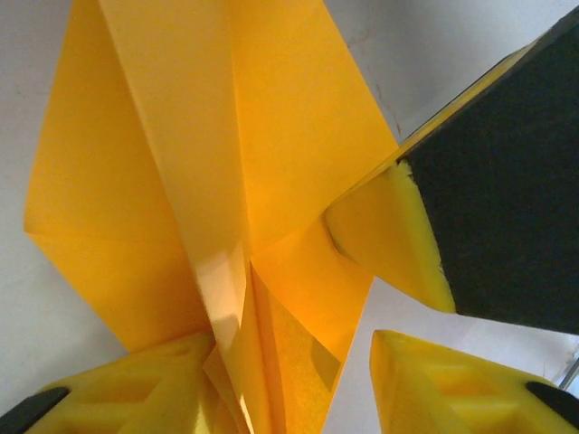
Estimate the distance between the camera and the surface at (301,336).
118 mm

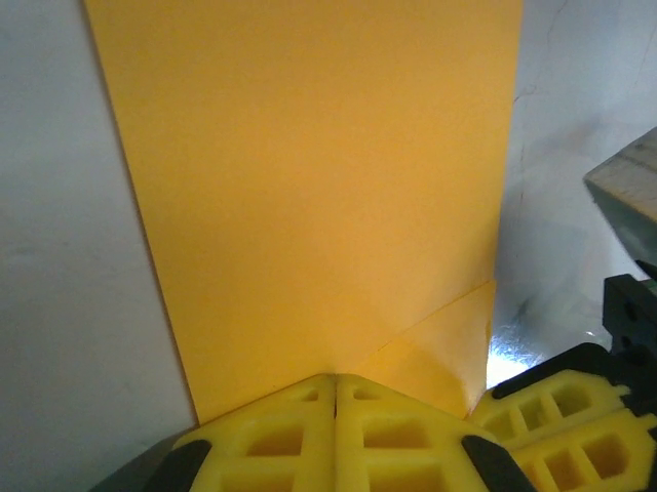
Estimate the distance between the camera and the surface at (412,37).
85 mm

